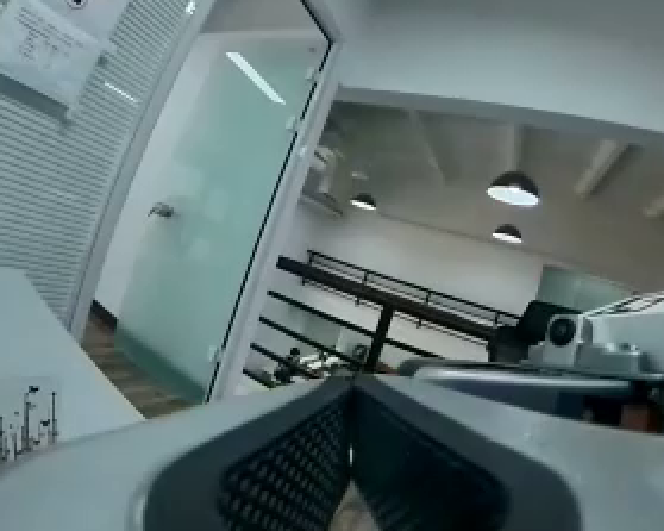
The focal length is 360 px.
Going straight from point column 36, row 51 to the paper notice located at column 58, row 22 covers 10.7 cm.
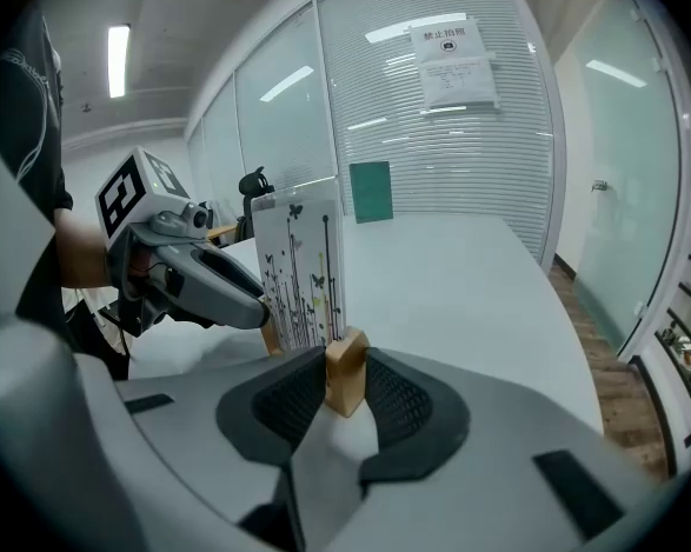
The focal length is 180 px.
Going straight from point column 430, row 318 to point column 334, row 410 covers 14.3 cm.
